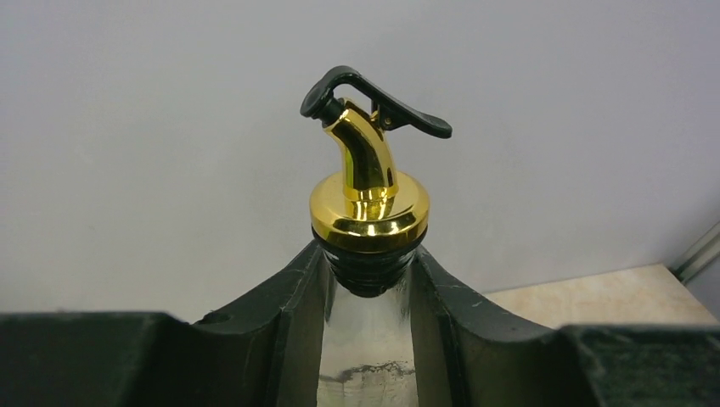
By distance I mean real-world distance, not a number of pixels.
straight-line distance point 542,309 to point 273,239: 40.9 cm
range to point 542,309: 53.9 cm
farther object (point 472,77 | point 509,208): point 509,208
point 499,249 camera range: 48.3 cm
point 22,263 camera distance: 32.1 cm
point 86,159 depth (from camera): 26.8 cm
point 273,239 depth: 37.4 cm
